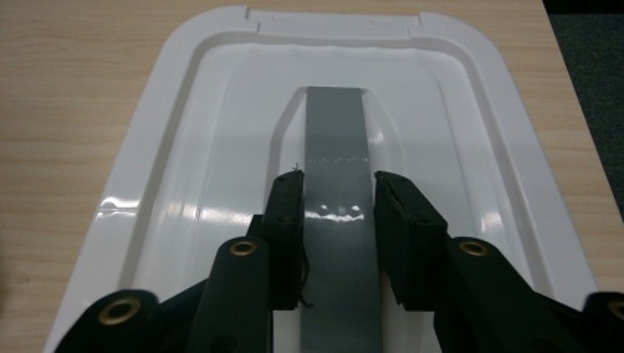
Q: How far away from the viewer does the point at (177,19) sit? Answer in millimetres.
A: Approx. 199 millimetres.
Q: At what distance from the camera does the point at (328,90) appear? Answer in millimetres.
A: Approx. 155 millimetres.
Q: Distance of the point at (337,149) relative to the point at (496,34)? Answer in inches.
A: Approx. 4.9 inches.
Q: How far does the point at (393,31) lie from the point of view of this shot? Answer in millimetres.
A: Approx. 169 millimetres.
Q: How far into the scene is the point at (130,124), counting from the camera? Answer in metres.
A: Approx. 0.153 metres.
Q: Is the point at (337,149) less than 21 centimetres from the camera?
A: Yes.
